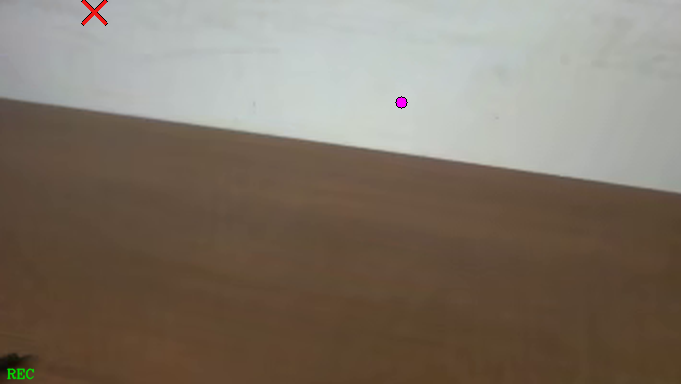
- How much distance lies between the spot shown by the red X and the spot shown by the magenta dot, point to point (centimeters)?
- About 35.4 cm apart.
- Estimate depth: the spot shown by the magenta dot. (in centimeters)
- I'd say 63.6 cm.
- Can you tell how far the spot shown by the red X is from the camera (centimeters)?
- Its depth is about 72.7 cm.
